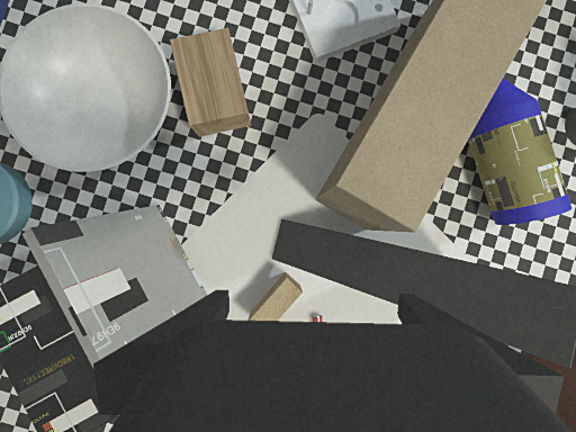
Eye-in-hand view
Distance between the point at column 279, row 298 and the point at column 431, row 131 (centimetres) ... 19
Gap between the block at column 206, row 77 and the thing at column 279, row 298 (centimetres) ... 16
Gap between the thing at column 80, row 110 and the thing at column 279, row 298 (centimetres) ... 18
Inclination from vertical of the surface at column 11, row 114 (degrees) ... 25
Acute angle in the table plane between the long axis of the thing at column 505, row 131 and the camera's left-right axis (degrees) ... 73
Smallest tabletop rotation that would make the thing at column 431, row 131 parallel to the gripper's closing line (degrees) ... 61
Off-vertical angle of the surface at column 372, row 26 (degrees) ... 90
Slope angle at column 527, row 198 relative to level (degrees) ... 36
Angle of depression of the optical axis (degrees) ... 88
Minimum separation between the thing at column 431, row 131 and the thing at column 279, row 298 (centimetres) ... 8
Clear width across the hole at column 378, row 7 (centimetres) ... 1
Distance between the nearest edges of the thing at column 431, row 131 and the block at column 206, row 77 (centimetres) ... 10
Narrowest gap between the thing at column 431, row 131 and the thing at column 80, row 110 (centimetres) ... 16
